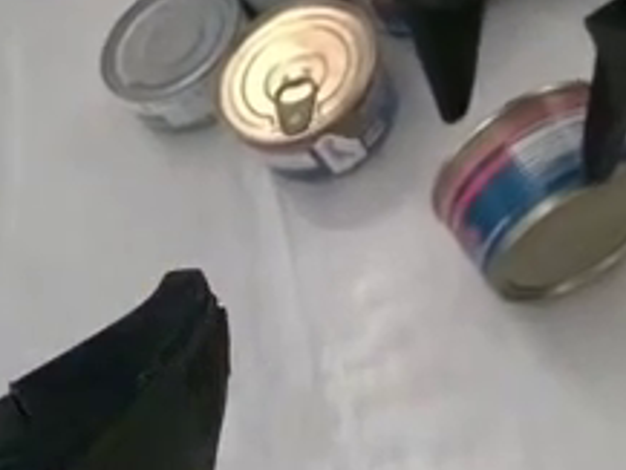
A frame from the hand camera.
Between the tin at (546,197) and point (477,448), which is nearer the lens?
That's the tin at (546,197).
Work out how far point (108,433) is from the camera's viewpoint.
About 71 millimetres from the camera.
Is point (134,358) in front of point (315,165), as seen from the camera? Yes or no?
Yes.
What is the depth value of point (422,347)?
Around 415 millimetres.
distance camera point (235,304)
465 millimetres, roughly.
